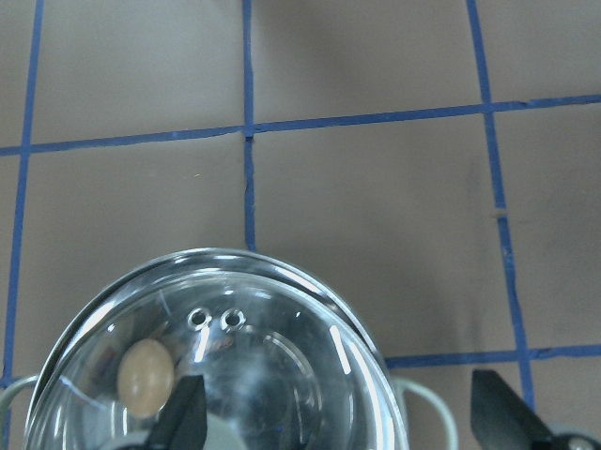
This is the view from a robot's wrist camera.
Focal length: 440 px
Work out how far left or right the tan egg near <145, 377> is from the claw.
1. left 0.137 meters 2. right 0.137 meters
1.
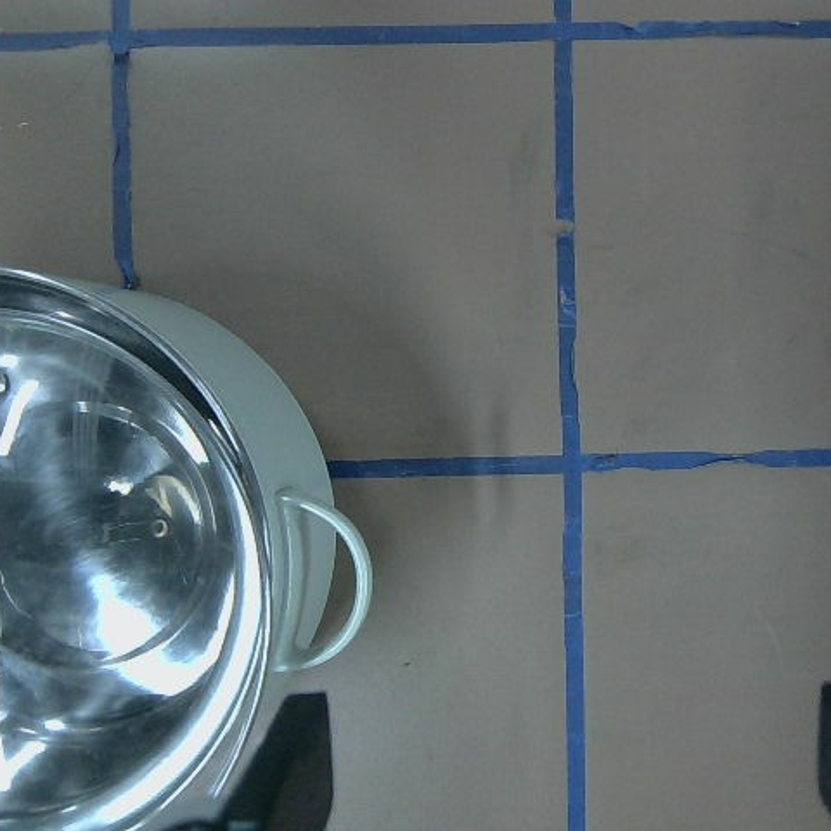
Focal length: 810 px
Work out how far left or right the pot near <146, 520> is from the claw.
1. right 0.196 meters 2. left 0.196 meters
2.
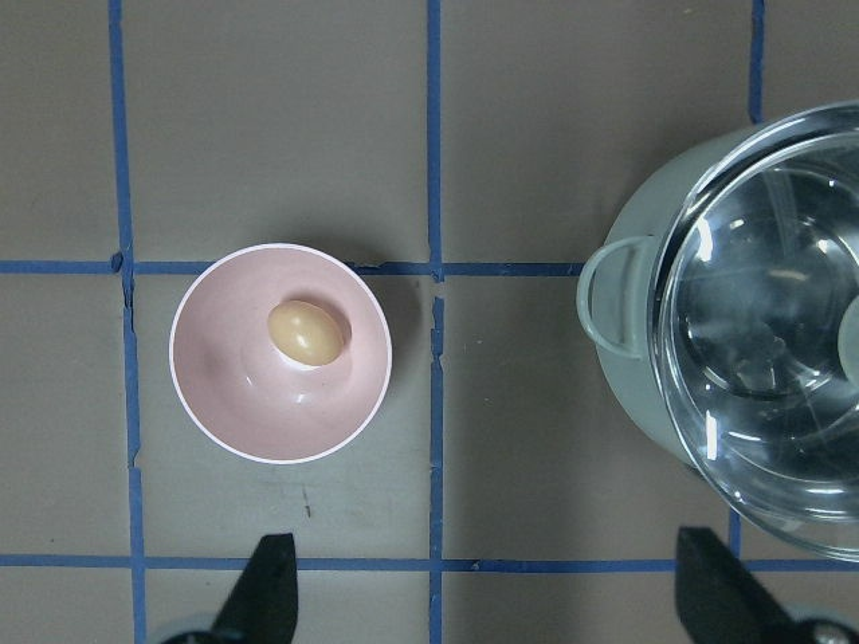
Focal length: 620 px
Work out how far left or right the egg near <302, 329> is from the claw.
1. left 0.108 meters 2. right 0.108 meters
1.
